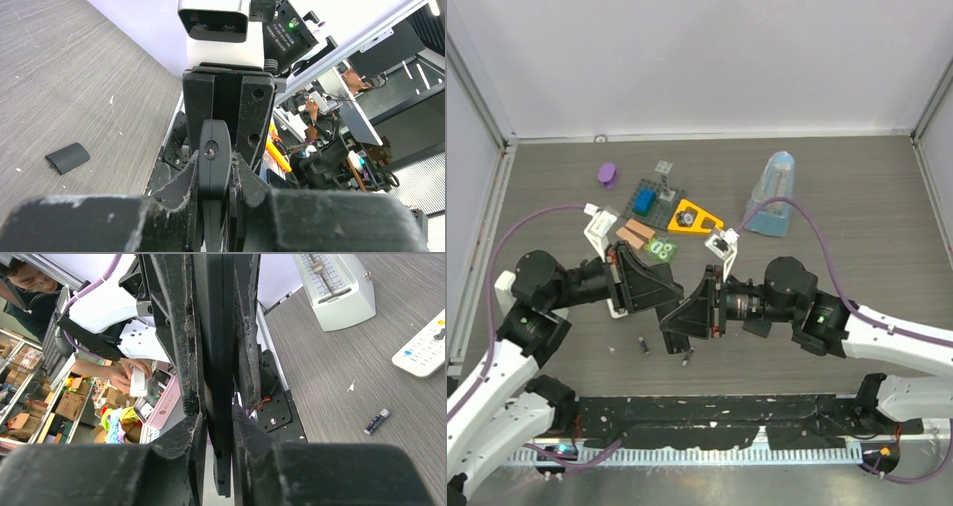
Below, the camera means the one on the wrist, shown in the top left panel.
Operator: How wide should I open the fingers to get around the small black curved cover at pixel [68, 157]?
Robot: 3.9 centimetres
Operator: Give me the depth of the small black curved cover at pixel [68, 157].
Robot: 37.3 centimetres
